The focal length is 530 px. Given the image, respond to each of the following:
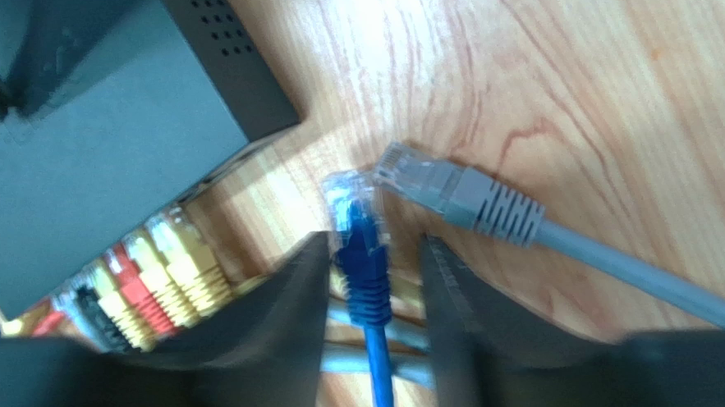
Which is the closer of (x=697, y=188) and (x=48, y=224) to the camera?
(x=697, y=188)

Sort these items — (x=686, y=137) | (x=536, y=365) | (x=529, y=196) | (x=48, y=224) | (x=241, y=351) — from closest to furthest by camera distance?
(x=536, y=365) < (x=241, y=351) < (x=686, y=137) < (x=529, y=196) < (x=48, y=224)

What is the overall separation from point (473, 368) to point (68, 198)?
156mm

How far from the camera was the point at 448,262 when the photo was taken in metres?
0.115

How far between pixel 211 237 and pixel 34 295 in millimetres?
73

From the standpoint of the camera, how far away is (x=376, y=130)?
0.147 meters

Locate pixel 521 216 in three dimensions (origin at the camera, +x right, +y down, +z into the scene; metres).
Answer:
(0.040, 0.003, 0.130)

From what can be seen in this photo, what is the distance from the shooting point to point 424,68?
0.134 metres

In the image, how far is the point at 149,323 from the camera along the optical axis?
0.193m

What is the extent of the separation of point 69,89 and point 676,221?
0.547ft

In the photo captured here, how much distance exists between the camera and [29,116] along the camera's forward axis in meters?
0.168

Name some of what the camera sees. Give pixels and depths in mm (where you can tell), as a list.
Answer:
- blue cable (383, 406)
- switch (48, 123): 165 mm

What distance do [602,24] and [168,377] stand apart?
11.1 centimetres

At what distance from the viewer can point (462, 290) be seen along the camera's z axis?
0.097m

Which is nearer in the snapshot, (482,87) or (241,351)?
(241,351)

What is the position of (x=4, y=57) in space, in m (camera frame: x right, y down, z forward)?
(-0.110, -0.045, 0.164)

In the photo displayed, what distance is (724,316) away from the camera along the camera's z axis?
0.120m

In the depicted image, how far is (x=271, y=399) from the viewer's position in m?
0.063
